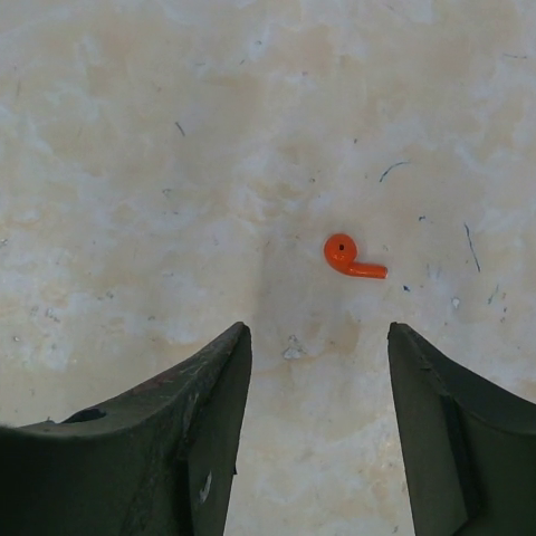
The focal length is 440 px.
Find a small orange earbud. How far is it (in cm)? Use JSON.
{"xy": [340, 248], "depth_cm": 20.5}
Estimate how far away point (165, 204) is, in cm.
20.6
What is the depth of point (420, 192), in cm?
21.5
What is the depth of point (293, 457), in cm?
20.9
